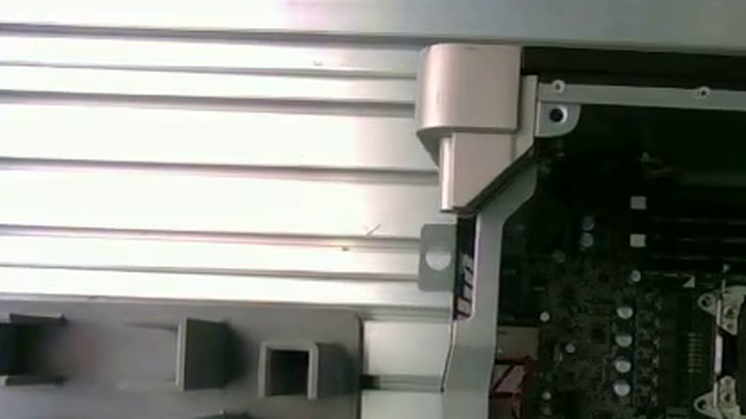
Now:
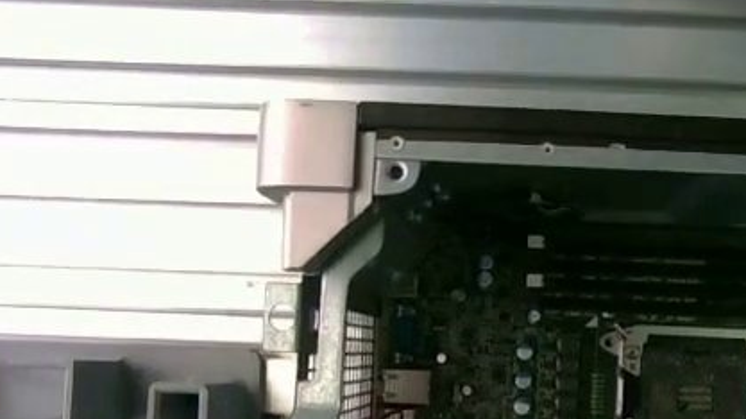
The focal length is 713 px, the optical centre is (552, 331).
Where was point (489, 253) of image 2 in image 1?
[590, 214]
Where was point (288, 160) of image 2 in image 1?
[453, 101]
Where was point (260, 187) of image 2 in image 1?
[421, 130]
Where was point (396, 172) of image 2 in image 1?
[556, 115]
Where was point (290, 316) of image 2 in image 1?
[446, 256]
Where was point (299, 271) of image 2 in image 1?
[456, 212]
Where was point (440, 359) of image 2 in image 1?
[544, 317]
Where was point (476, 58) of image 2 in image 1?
[570, 27]
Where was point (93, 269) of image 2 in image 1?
[194, 233]
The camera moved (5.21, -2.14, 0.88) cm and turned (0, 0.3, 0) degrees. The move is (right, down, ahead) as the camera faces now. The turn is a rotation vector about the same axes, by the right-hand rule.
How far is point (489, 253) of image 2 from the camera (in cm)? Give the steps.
Same point in image 1: (590, 214)
Lens distortion: small
Without the rotation = (590, 214) rotated by (0, -0.3, 0) degrees = (586, 214)
Parallax in x = 586 − 489 = 97 px
Pixels from centre = 586 − 552 = 34 px
Depth = (focal length × move right − pixels from centre × move ahead) ÷ parallax = (713 × 5.21 − 34 × 0.88) ÷ 97 = (3714.73 − 29.92) ÷ 97 = 3684.81 ÷ 97 = 38.0 cm
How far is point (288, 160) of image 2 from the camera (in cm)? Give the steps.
Same point in image 1: (453, 101)
Lens distortion: small
Without the rotation = (453, 101) rotated by (0, -0.3, 0) degrees = (449, 101)
Parallax in x = 449 − 288 = 161 px
Pixels from centre = 449 − 552 = -103 px
Depth = (focal length × move right − pixels from centre × move ahead) ÷ parallax = (713 × 5.21 − (-103) × 0.88) ÷ 161 = (3714.73 − (-90.64)) ÷ 161 = 3805.37 ÷ 161 = 23.6 cm
